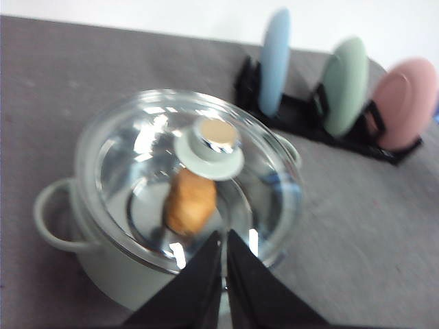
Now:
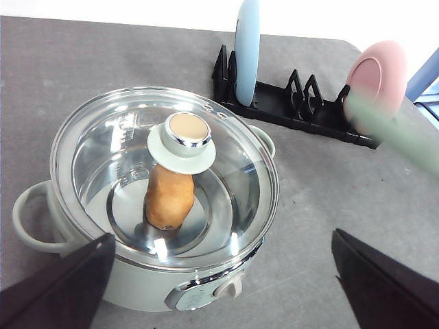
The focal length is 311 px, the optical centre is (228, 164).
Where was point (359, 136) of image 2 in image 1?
[381, 152]
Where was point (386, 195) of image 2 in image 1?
[408, 214]
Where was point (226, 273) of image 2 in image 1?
hidden
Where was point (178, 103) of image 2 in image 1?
[206, 108]
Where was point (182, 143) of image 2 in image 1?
[211, 148]
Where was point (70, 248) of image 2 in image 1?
[91, 248]
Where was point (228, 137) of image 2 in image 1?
[252, 146]
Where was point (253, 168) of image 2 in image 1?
[277, 179]
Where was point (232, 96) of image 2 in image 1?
[255, 107]
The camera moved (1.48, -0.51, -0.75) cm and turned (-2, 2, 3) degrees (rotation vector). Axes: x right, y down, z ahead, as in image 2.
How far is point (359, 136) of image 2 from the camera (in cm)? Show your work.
In image 1: (381, 152)
Lens distortion: small
With the camera's turn undone = (381, 152) rotated by (2, -2, -3) degrees = (367, 134)
Shift in x = 367 − 359 = 8 px, too small to triangulate
Estimated depth ≈ 71.3 cm
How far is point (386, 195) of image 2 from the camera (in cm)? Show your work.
In image 1: (408, 214)
Lens distortion: small
With the camera's turn undone = (408, 214) rotated by (2, -2, -3) degrees = (395, 193)
Shift in x = 395 − 386 = 9 px, too small to triangulate
Estimated depth ≈ 65.1 cm
